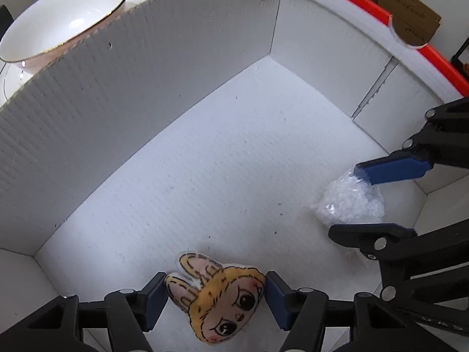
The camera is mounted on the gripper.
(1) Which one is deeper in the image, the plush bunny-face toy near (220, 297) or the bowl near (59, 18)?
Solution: The bowl is the farther one.
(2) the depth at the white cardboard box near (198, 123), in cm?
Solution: Estimated at 19.9 cm.
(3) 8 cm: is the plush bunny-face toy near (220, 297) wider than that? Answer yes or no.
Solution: no
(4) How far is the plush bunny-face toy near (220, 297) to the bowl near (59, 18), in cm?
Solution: They're about 25.5 cm apart.
